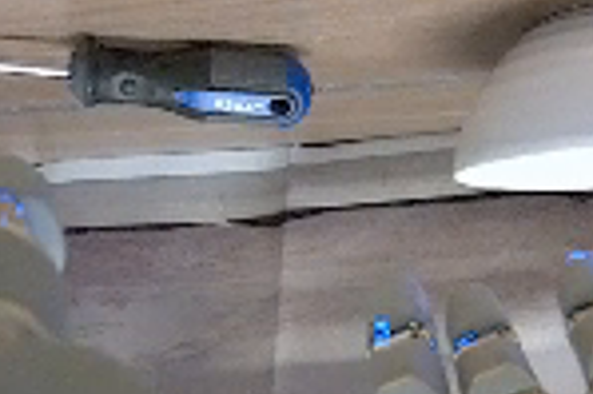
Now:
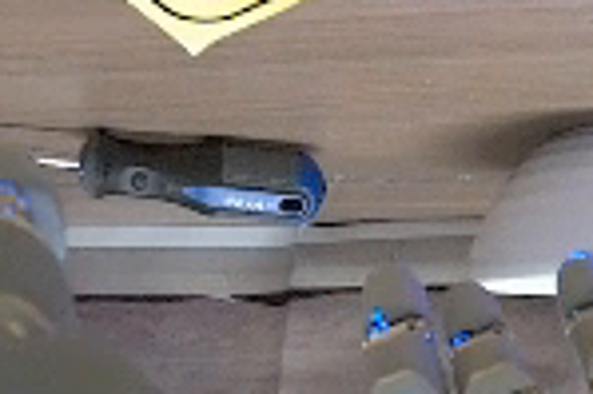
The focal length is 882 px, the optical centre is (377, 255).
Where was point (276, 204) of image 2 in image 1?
[265, 106]
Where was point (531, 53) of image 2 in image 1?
out of view
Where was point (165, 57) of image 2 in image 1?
out of view
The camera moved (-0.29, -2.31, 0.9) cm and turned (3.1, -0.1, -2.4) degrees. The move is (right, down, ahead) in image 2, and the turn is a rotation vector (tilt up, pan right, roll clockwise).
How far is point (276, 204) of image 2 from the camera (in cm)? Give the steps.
Same point in image 1: (265, 106)
Lens distortion: small, but non-square pixels can throw off triangulation
Depth by eye: about 41.5 cm
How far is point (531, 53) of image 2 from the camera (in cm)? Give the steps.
Same point in image 1: out of view, so can't triangulate
Depth by eye: about 28.8 cm
